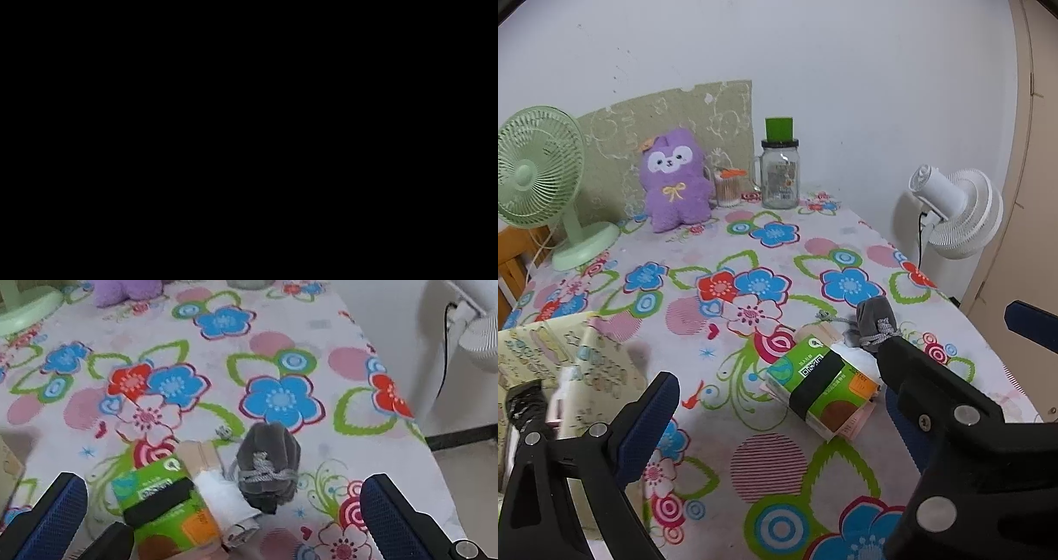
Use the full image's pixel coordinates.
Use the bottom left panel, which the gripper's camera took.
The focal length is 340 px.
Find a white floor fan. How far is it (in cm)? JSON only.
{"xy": [496, 301], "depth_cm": 47.5}
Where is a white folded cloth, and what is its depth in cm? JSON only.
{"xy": [229, 500], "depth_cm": 21.7}
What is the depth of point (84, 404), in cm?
34.5
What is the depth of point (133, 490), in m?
0.217
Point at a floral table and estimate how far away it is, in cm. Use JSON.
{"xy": [281, 356], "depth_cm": 38.1}
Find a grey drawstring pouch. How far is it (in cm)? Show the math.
Position in the image: (268, 464)
Edge pixels: (255, 508), (281, 423)
Size in pixels = √((281 − 255)² + (508 − 423)²) = 89 px
Actual size ≈ 6.1 cm
Depth = focal length × actual size / size in pixels = 340 × 6.1 / 89 = 23.3 cm
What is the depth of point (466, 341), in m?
0.555
